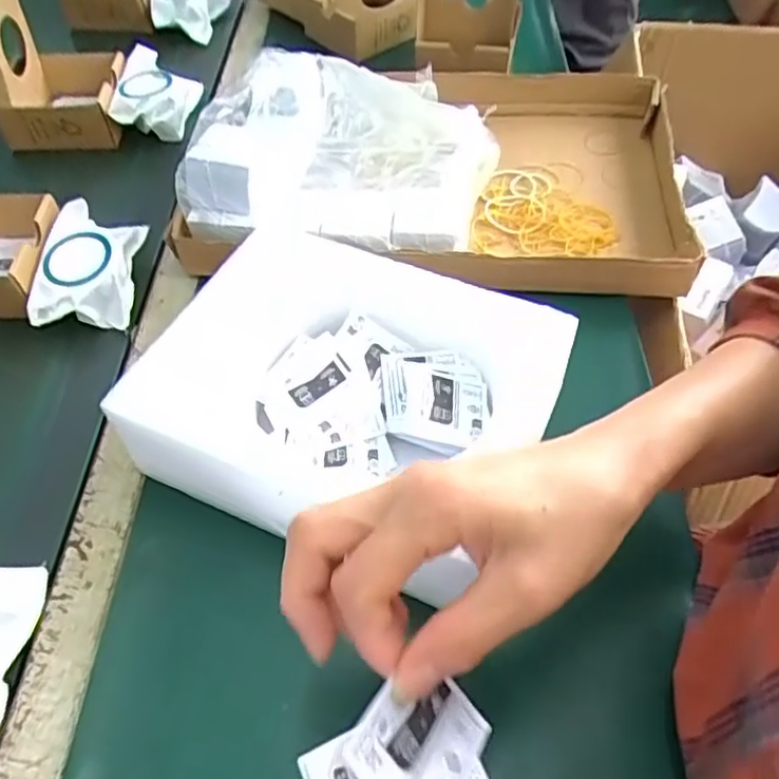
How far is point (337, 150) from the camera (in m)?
0.546
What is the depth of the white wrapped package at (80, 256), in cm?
55.1
